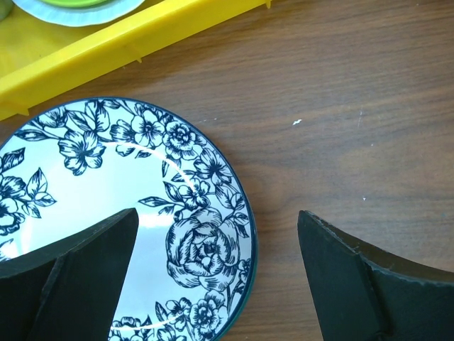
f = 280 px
How far ahead along the tool axis is the floral plate at (93, 158) from the TCP? Answer in a sentence. Looking down the gripper's axis, the fingertips are behind the floral plate at (93, 158) by 7.3 centimeters.
What is the current distance between the fingertips and the yellow tray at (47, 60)? Answer in a sentence. Measured from the fingertips, the yellow tray is 17.9 centimeters away.
What lateral correction lines the TCP up with the floral plate at (93, 158)? Answer in a sentence. The off-center distance of the floral plate at (93, 158) from the gripper centerline is 10.0 centimeters left.
